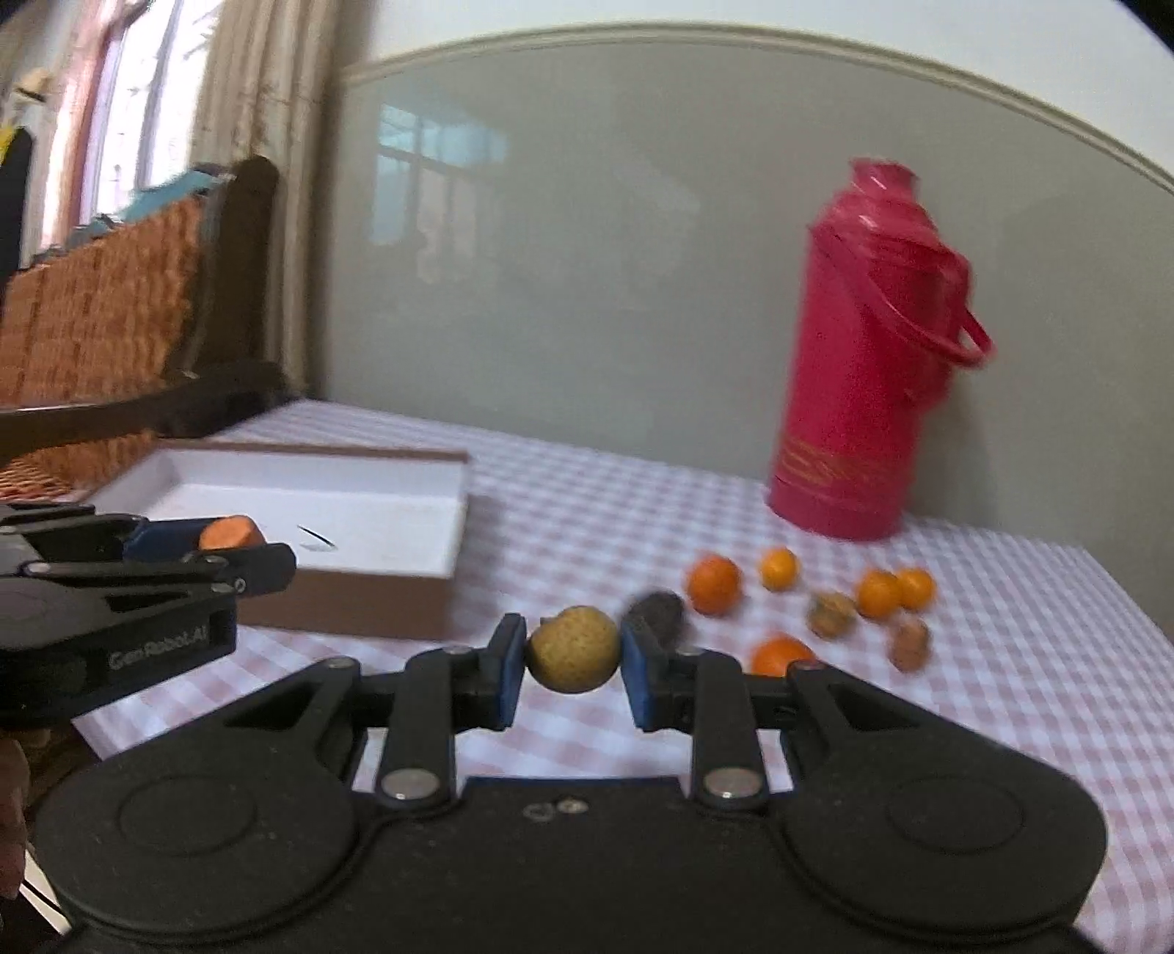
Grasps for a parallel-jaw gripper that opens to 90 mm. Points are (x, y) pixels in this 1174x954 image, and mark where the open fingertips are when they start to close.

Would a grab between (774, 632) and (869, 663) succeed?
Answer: No

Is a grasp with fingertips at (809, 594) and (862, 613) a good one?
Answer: No

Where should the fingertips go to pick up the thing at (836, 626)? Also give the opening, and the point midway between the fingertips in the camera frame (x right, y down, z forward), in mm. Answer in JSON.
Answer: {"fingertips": [[784, 607], [872, 634]], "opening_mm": 67, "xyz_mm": [175, 85, 340]}

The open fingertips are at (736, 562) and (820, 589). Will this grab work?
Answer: Yes

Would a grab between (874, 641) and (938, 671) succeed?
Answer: Yes

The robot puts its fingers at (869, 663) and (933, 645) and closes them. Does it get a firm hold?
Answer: Yes

